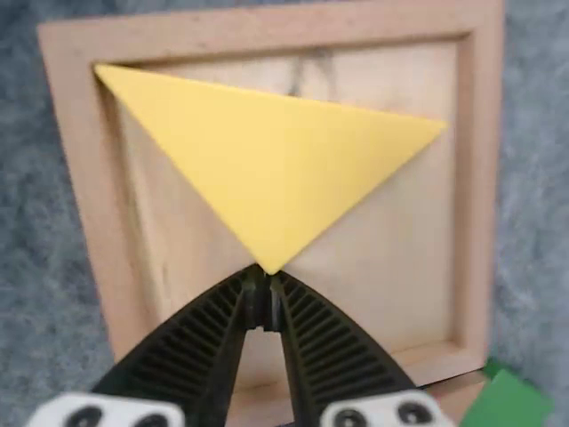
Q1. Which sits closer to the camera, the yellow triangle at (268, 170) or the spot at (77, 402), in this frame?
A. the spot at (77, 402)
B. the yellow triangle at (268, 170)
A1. A

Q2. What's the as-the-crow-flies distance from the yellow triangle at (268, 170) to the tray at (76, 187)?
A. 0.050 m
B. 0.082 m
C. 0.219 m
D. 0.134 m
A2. A

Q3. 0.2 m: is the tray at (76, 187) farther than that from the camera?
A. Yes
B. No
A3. B

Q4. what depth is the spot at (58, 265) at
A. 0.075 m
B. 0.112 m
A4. B

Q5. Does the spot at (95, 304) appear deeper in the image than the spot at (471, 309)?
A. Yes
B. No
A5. B

